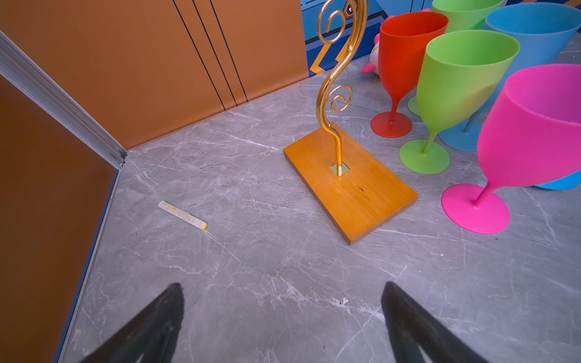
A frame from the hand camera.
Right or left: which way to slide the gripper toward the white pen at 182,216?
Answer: Left.
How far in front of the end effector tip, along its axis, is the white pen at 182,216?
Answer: 25.4 centimeters.
